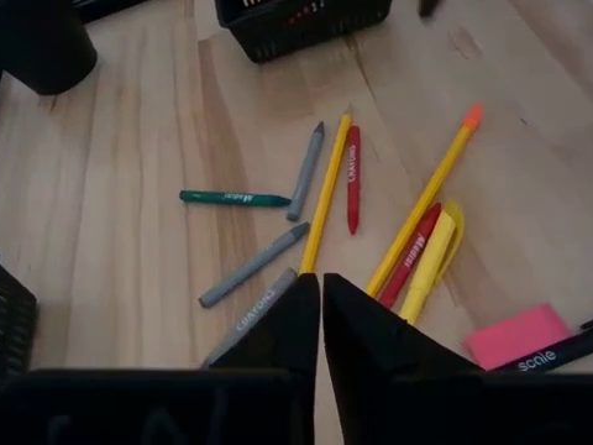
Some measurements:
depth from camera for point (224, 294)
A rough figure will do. about 10 inches
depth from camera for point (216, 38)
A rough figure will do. about 16 inches
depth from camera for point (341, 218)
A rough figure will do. about 11 inches
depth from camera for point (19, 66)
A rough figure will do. about 15 inches
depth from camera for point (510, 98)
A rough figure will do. about 11 inches
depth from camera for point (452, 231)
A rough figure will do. about 10 inches
